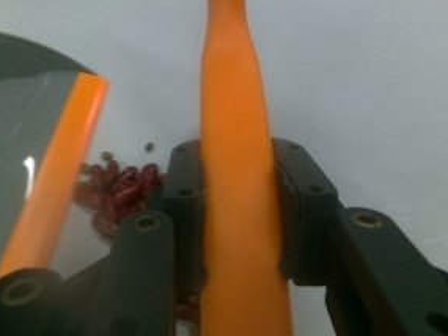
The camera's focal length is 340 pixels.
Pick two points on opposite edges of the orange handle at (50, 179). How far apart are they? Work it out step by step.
Real span: about 1.7 cm
Edge pixels: (37, 174), (71, 188)
Apparent span = sqrt((71 - 37)^2 + (188 - 174)^2) = 37 px
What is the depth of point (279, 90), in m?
0.204
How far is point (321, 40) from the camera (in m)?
0.230
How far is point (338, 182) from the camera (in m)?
0.173
